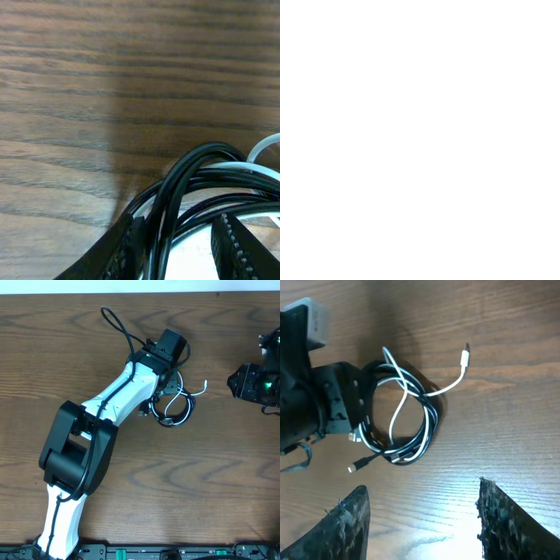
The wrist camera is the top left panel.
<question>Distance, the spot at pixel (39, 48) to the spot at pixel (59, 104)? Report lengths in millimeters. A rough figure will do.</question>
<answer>It's about 26 millimeters.</answer>
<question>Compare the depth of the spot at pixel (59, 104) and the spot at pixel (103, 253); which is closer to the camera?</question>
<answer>That would be the spot at pixel (103, 253).</answer>
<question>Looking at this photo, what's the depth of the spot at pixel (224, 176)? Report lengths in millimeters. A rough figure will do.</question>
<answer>104 millimeters.</answer>
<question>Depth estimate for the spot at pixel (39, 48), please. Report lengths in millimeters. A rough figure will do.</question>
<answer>120 millimeters.</answer>
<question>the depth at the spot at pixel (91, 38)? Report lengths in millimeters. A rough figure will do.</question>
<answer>It's about 116 millimeters away.</answer>
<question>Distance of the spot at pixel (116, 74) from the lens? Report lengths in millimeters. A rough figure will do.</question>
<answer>It's roughly 117 millimeters from the lens.</answer>
